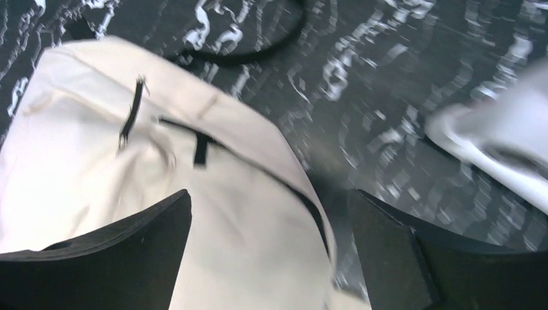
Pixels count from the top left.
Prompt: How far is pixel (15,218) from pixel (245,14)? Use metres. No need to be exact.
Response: 0.30

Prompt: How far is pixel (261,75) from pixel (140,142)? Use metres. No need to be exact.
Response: 0.15

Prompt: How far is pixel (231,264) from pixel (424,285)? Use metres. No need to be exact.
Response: 0.18

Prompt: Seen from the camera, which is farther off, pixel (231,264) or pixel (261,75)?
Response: pixel (261,75)

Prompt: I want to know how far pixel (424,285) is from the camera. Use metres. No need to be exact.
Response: 0.08

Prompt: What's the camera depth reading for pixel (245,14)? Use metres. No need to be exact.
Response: 0.32

